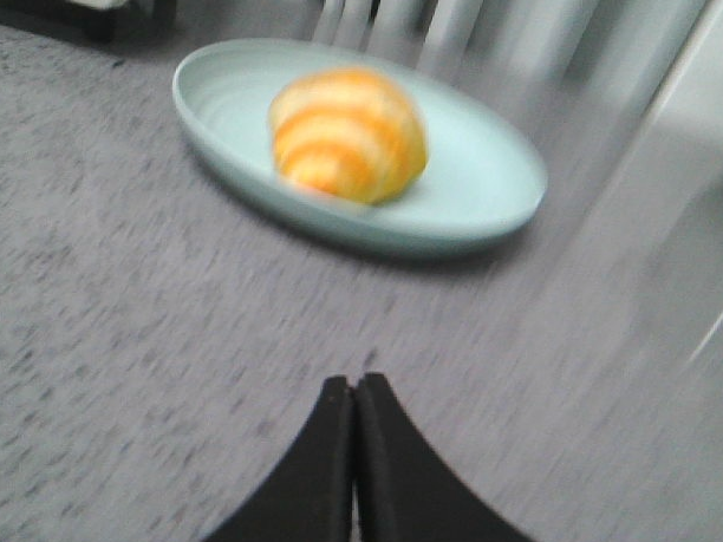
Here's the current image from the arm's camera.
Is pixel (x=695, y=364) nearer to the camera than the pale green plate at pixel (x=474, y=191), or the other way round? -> pixel (x=695, y=364)
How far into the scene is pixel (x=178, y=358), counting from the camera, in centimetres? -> around 18.3 centimetres
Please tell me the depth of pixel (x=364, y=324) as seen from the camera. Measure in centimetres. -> around 22.3 centimetres
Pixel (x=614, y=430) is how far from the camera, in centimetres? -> around 21.6 centimetres
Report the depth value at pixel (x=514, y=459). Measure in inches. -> around 7.5 inches
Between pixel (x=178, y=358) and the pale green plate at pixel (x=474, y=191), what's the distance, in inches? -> around 8.3 inches
